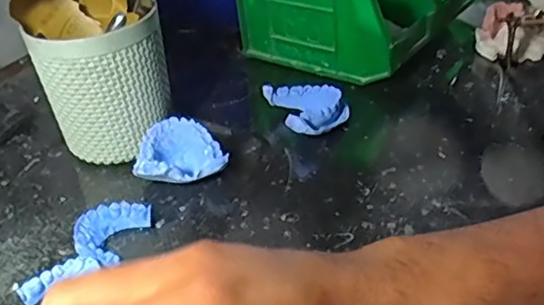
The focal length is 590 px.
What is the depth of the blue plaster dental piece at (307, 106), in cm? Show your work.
Edges: (270, 105), (348, 106)
Physical size ≈ 6.5 cm
Size in the image = √((348 - 270)² + (106 - 105)²) = 78 px
Depth = focal length · physical size / size in the image = 590 · 6.5 / 78 = 49.2 cm
